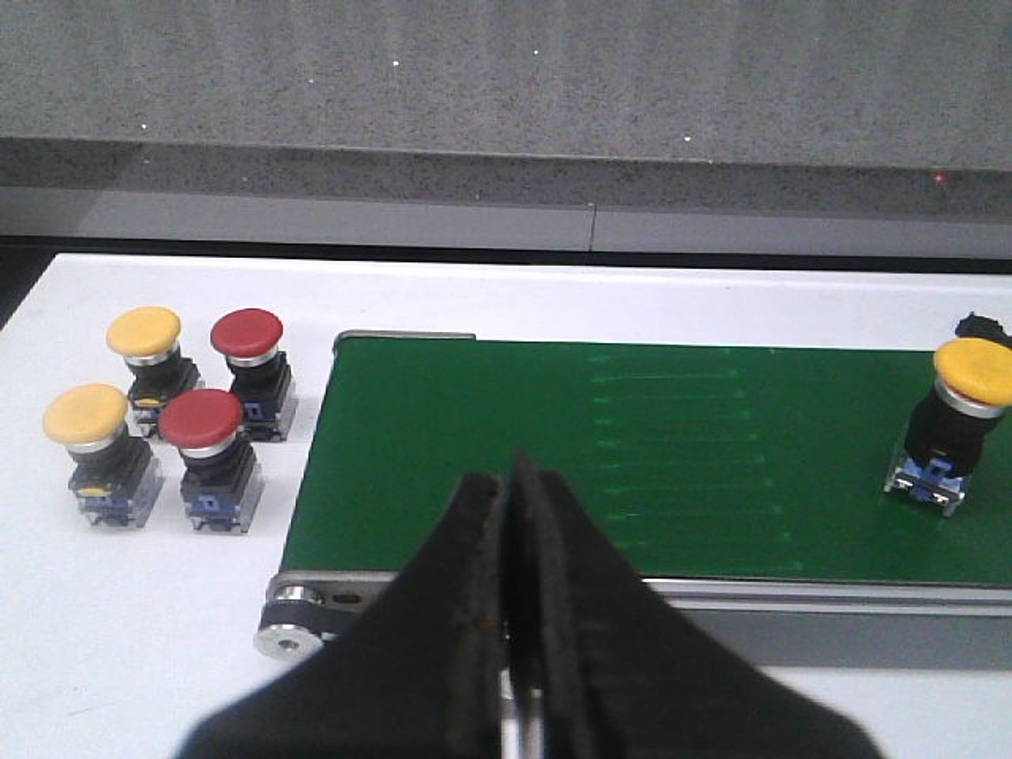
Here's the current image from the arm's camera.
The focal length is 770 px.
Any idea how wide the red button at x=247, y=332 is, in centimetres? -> Maybe 3.7 centimetres.
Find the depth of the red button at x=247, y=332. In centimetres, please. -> About 43.2 centimetres from the camera.
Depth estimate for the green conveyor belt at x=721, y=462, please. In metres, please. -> Depth: 0.375 metres.
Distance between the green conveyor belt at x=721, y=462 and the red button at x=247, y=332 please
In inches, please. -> 10.3 inches or so.
